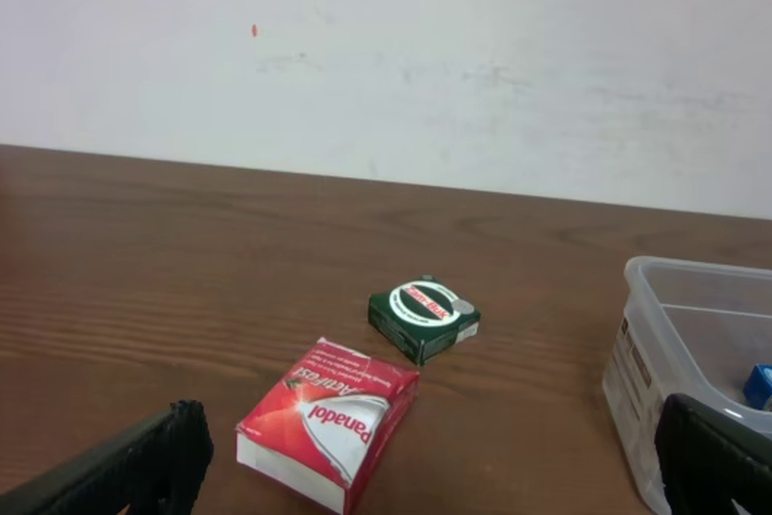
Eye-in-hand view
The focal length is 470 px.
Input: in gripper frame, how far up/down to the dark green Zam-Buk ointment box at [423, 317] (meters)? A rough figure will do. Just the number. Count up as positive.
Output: -0.12
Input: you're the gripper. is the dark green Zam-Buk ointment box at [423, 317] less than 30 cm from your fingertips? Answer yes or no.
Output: Yes
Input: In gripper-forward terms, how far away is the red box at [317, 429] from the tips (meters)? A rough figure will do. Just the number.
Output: 0.11
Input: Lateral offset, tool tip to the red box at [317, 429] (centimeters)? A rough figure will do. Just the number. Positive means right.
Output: -5
